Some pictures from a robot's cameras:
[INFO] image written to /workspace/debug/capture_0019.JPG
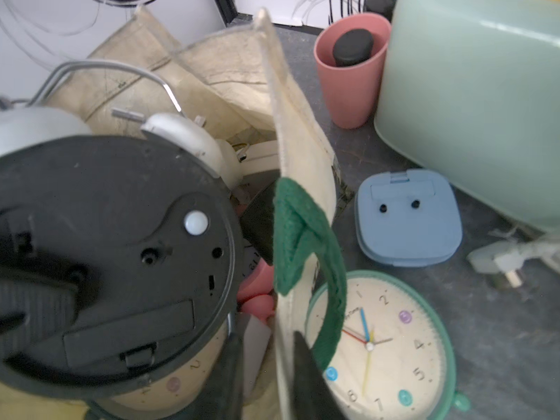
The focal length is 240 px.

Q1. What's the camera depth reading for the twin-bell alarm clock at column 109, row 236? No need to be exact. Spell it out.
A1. four inches

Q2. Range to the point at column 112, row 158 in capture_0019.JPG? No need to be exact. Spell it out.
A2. four inches

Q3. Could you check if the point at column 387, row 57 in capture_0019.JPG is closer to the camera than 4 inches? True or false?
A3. false

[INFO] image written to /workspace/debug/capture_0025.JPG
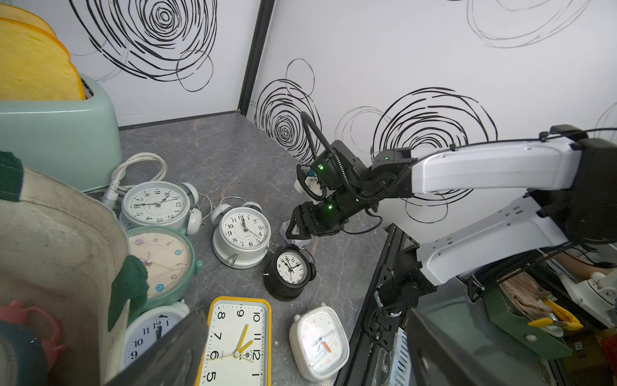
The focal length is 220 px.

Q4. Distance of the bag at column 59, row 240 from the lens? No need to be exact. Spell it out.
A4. nine inches

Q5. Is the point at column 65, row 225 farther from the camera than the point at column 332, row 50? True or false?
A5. false

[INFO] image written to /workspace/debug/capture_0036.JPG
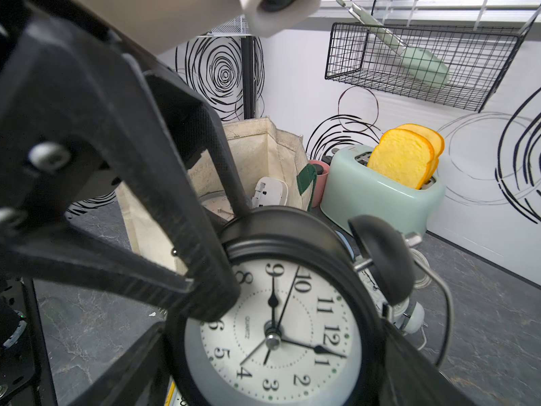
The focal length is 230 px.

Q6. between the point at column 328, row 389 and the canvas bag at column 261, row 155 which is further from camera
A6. the canvas bag at column 261, row 155

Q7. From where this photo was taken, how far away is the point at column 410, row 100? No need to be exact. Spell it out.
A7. twenty-one inches

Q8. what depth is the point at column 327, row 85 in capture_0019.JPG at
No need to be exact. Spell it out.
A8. eleven inches

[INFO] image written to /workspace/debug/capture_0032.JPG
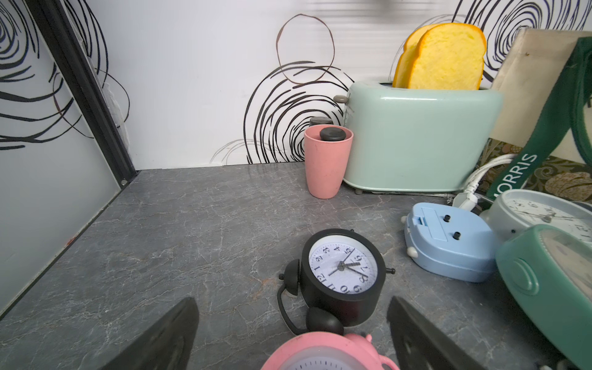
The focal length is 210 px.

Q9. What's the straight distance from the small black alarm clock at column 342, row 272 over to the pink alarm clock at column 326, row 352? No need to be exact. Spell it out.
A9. three inches

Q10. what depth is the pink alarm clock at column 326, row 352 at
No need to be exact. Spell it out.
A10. six inches

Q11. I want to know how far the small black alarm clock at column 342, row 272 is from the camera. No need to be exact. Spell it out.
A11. nine inches

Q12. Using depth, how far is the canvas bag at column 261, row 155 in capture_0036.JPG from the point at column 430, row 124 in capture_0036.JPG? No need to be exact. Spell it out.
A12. sixteen inches

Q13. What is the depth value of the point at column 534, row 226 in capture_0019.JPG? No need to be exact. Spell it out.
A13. nine inches

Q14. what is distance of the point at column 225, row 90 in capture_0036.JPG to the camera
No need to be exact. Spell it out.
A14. thirty-two inches

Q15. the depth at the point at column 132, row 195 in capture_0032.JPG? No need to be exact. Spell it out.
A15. fifteen inches

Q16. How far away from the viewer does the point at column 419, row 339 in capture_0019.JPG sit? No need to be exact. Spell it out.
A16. eight inches

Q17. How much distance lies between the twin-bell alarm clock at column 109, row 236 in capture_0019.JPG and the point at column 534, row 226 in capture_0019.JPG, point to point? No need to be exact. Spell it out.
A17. thirteen inches

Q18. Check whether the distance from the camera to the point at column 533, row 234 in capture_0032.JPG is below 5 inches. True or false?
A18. false

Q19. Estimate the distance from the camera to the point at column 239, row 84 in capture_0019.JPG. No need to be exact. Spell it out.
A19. six inches

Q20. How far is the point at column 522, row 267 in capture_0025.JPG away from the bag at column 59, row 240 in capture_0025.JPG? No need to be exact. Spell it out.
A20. thirty-seven inches

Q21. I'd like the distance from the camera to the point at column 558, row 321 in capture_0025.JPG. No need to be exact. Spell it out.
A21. twenty-two inches

